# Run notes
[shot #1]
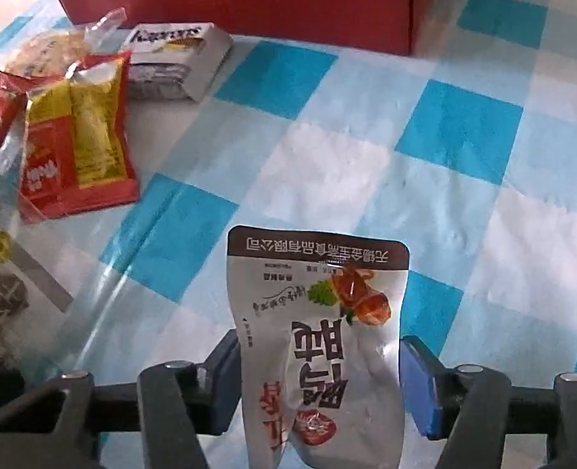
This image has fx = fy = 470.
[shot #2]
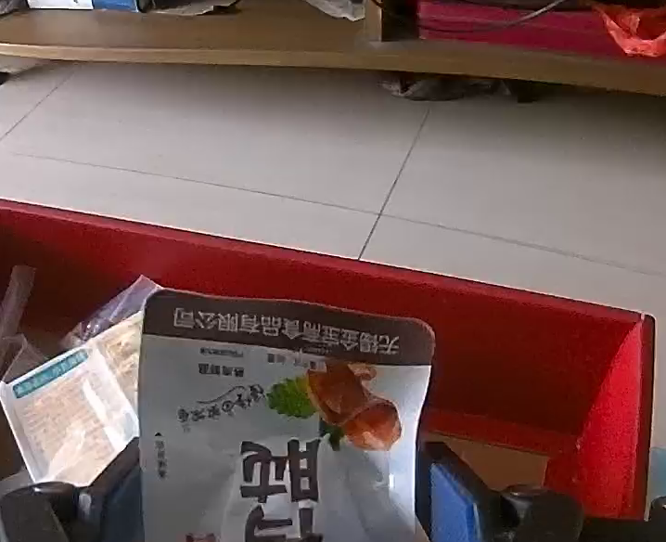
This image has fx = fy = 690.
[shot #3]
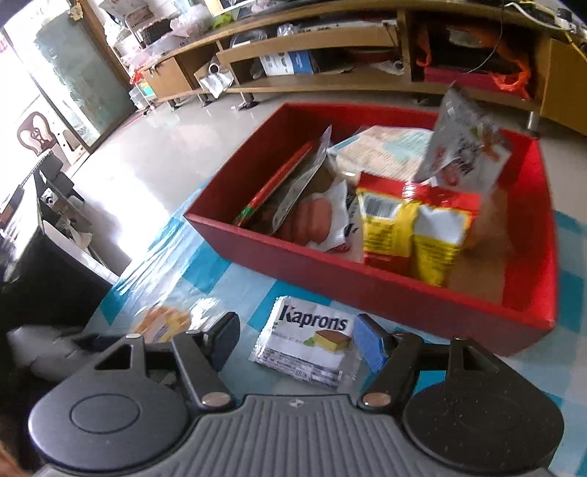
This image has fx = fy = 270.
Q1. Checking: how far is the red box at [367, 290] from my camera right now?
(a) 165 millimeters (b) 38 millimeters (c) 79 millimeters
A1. (a)

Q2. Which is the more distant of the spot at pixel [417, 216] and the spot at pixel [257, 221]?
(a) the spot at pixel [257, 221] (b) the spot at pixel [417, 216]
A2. (a)

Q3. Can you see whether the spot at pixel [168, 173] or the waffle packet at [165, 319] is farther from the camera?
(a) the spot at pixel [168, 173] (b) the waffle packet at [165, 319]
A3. (a)

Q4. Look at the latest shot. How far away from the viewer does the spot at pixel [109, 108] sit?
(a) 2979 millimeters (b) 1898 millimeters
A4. (b)

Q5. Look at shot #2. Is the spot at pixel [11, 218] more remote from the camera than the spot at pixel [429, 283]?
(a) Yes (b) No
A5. (a)

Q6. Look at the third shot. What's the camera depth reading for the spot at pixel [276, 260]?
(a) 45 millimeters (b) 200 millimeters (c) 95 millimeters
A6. (b)

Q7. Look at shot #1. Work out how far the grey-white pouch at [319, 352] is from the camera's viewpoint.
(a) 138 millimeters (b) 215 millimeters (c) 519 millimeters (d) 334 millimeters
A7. (a)

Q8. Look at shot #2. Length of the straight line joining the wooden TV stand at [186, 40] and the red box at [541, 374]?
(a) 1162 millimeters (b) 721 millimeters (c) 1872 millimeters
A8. (b)

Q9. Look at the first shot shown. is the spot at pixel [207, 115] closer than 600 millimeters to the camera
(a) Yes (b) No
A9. (a)

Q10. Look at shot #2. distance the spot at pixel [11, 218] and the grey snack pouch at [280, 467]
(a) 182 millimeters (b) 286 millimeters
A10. (a)

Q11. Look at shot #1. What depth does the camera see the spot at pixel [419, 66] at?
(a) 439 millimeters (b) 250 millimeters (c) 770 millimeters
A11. (b)

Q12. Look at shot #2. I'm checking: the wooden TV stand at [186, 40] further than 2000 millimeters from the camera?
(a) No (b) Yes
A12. (a)

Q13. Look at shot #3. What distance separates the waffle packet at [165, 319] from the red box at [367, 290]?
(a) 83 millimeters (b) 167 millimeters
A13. (b)

